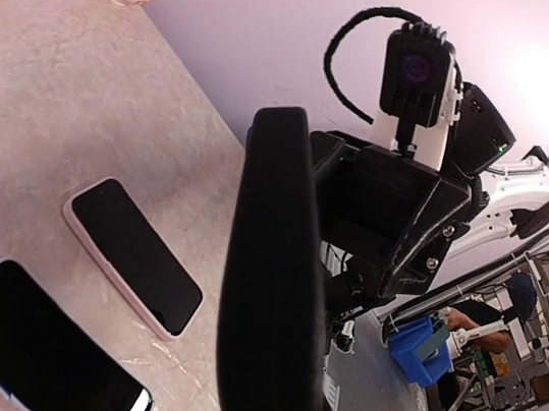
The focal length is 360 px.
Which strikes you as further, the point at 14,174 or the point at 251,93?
the point at 251,93

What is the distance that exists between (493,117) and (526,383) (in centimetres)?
397.3

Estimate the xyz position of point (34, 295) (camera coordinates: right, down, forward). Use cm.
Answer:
(-15.6, 5.7, 19.2)

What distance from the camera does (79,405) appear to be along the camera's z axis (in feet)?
0.586

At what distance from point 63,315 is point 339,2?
65.5 cm

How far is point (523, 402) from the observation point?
2598 millimetres

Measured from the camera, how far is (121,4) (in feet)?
1.697

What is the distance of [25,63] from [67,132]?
9.5 cm

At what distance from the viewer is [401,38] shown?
162mm

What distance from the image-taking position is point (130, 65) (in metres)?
0.461

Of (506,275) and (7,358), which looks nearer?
(7,358)

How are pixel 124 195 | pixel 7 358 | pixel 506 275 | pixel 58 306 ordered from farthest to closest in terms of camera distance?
pixel 506 275 > pixel 124 195 > pixel 58 306 > pixel 7 358

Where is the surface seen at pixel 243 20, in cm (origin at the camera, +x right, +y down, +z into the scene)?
(-5.9, -36.5, 64.6)

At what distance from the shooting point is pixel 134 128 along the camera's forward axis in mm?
403

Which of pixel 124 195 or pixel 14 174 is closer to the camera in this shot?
pixel 14 174

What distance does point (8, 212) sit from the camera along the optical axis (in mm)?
214

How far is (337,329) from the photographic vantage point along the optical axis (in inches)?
22.37

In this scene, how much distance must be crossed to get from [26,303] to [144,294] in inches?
4.18

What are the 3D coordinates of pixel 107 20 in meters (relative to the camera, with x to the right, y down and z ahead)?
(-0.254, -0.286, 0.462)

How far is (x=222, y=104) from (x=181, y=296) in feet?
1.629

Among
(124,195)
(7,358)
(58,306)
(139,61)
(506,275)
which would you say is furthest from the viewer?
(506,275)

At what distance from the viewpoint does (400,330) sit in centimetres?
78.3

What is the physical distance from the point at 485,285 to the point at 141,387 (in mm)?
752
